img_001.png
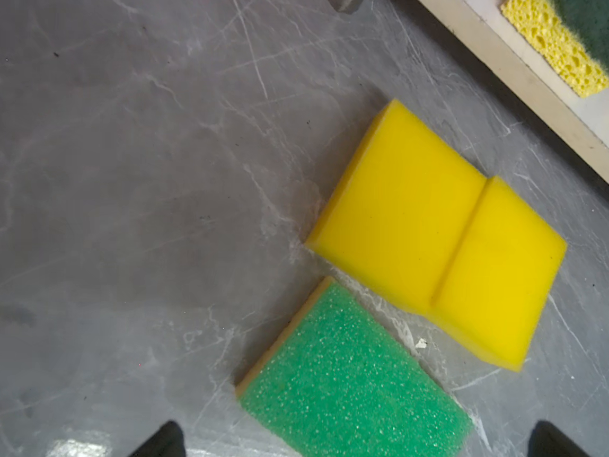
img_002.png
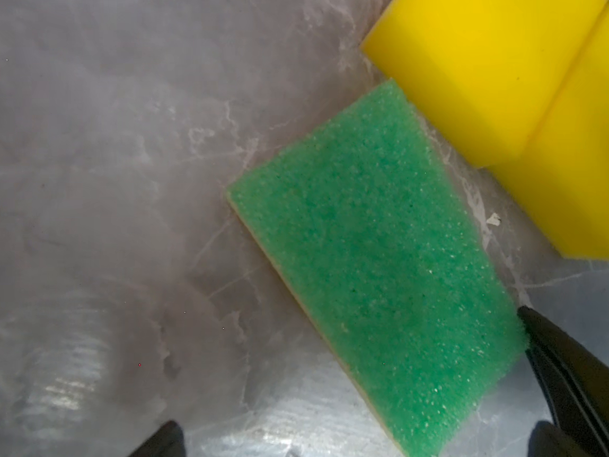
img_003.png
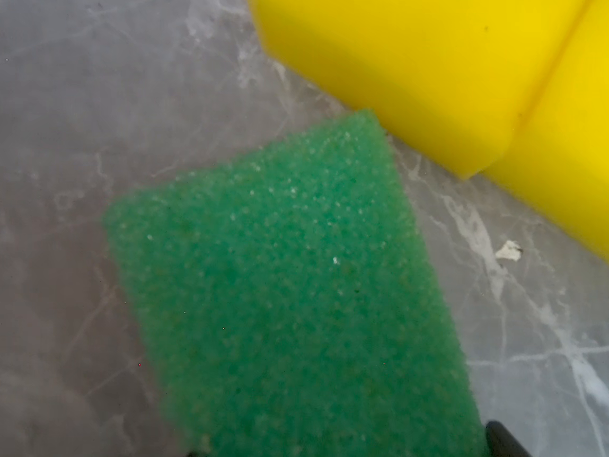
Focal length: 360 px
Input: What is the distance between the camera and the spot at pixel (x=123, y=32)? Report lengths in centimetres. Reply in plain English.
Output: The spot at pixel (x=123, y=32) sits about 11.5 centimetres away.
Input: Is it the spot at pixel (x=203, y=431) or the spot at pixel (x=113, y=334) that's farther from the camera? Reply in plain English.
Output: The spot at pixel (x=113, y=334), it's more distant.
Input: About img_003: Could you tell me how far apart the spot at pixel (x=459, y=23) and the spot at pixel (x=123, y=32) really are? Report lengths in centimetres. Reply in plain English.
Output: Around 9.5 centimetres.
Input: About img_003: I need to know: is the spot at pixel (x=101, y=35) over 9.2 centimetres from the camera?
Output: Yep
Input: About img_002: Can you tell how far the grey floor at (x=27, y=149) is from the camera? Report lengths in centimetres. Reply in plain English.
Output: I'd say 11.7 centimetres.
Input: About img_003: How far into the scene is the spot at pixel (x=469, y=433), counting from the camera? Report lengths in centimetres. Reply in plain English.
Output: It's 7.5 centimetres away.
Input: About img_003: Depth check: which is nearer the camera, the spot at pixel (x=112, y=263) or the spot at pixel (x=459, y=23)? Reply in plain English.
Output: That's the spot at pixel (x=459, y=23).
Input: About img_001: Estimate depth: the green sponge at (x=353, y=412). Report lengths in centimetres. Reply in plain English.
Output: Somewhere near 17.2 centimetres.
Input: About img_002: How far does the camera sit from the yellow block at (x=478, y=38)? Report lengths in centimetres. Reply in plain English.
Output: 12.4 centimetres, roughly.
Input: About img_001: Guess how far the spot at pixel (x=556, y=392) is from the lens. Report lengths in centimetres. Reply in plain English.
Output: The depth is 23.0 centimetres.
